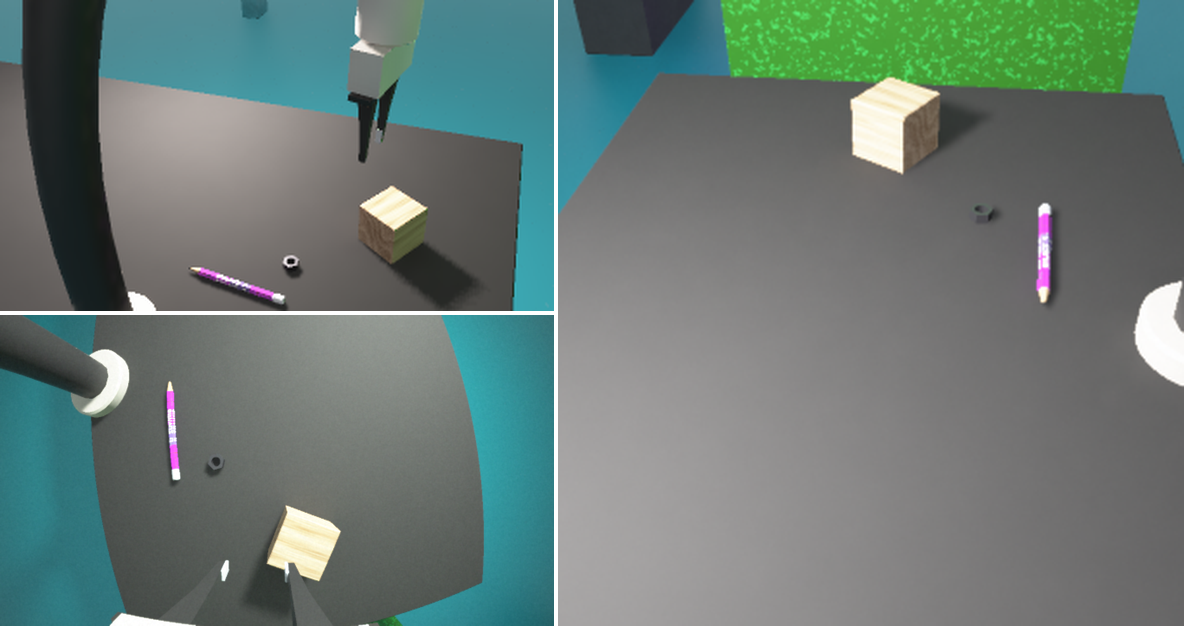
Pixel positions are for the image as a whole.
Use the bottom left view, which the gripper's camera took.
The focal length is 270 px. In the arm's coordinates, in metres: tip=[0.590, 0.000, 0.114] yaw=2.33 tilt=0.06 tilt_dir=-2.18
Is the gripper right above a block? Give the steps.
Block: at (302, 543)
Spot straight below the gripper: (266, 521)
Error right in the picture ≈ 0.036 m
Error up in the picture ≈ -0.010 m
Picture right, in the arm's axes = (cos(yaw), sin(yaw)) = (cos(2.33), sin(2.33)) = (-0.688, 0.725)
Picture up, in the arm's axes = (-sin(yaw), cos(yaw)) = (-0.725, -0.688)
Move = error right * picture right + error up * picture up = 0.036 * (-0.688, 0.725) + (-0.010) * (-0.725, -0.688) = (-0.018, 0.033) m
Goal = tip + move = (0.590, 0.000) + (-0.018, 0.033) = (0.572, 0.033) m
Length of the move = sqrt((-0.018)^2 + 0.033^2) = 0.038 m
Lined up (within 0.02 m)? 0.038 >= 0.02, so no
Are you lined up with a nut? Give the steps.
Nut: at (212, 459)
Spot straight below the gripper: (266, 521)
Error right in the picture ≈ -0.059 m
Error up in the picture ≈ 0.068 m
Picture right, in the arm's axes = (cos(yaw), sin(yaw)) = (cos(2.33), sin(2.33)) = (-0.688, 0.725)
Picture up, in the arm's axes = (-sin(yaw), cos(yaw)) = (-0.725, -0.688)
Move = error right * picture right + error up * picture up = -0.059 * (-0.688, 0.725) + 0.068 * (-0.725, -0.688) = (-0.009, -0.090) m
Goal = tip + move = (0.590, 0.000) + (-0.009, -0.090) = (0.581, -0.090) m
Length of the move = sqrt((-0.009)^2 + (-0.090)^2) = 0.090 m
Lined up (within 0.02 m)? 0.090 >= 0.02, so no
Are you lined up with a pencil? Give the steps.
Pencil: at (173, 432)
Spot straight below the gripper: (266, 521)
Error right in the picture ≈ -0.107 m
Error up in the picture ≈ 0.099 m
Picture right, in the arm's axes = (cos(yaw), sin(yaw)) = (cos(2.33), sin(2.33)) = (-0.688, 0.725)
Picture up, in the arm's axes = (-sin(yaw), cos(yaw)) = (-0.725, -0.688)
Move = error right * picture right + error up * picture up = -0.107 * (-0.688, 0.725) + 0.099 * (-0.725, -0.688) = (0.002, -0.146) m
Goal = tip + move = (0.590, 0.000) + (0.002, -0.146) = (0.592, -0.146) m
Length of the move = sqrt(0.002^2 + (-0.146)^2) = 0.146 m
Lined up (within 0.02 m)? 0.146 >= 0.02, so no
